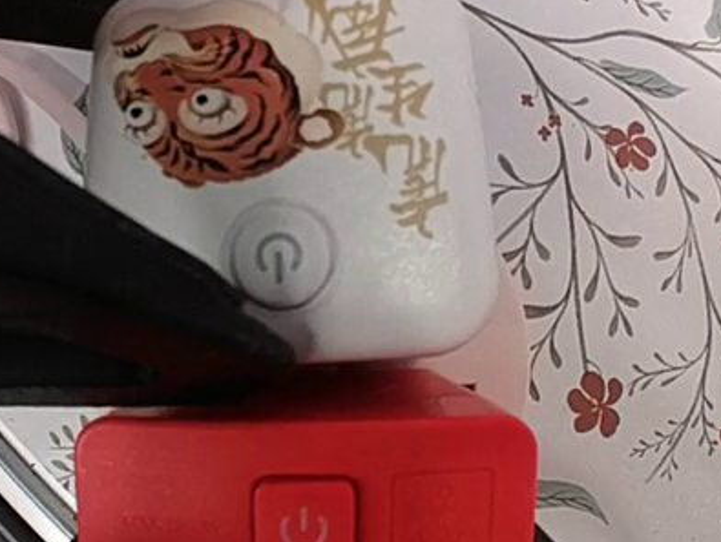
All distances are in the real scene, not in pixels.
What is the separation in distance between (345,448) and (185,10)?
0.207 ft

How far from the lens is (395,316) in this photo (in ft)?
0.254

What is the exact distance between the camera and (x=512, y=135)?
0.551ft

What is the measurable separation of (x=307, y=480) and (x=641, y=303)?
0.420 feet

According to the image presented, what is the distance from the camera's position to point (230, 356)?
6.6 cm

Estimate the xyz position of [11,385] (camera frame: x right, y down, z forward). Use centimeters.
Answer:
(-4.0, 1.4, 6.4)

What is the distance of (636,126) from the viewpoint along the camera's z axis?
0.168 meters

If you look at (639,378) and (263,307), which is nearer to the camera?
(263,307)

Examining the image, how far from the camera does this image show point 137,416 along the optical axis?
0.073 metres

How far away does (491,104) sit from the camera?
0.553 ft

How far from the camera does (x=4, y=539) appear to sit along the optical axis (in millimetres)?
163

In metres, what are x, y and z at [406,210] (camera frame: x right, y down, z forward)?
(0.006, -0.008, 0.079)

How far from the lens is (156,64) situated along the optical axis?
0.080m

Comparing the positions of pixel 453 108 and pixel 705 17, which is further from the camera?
pixel 705 17

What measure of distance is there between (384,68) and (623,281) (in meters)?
0.115

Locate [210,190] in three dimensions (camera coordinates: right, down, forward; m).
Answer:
(-0.019, -0.010, 0.078)

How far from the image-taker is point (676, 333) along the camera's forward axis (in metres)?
0.165

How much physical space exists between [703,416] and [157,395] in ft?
0.520

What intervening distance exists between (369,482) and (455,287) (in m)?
0.026

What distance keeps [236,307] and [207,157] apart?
0.075 ft

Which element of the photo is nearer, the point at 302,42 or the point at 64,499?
the point at 302,42
